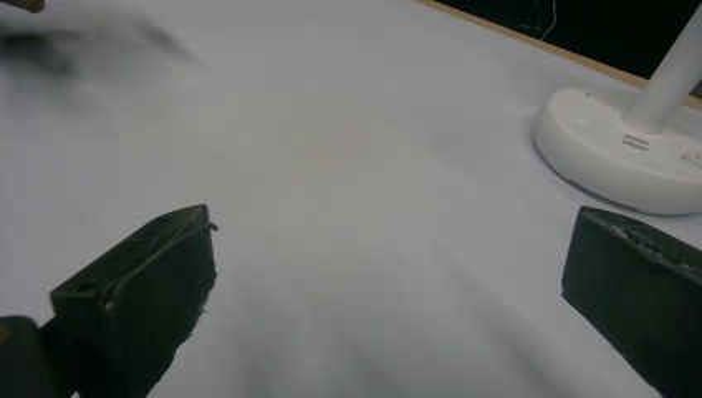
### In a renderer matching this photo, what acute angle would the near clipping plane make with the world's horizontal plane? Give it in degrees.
46

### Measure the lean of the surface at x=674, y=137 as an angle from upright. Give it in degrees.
89

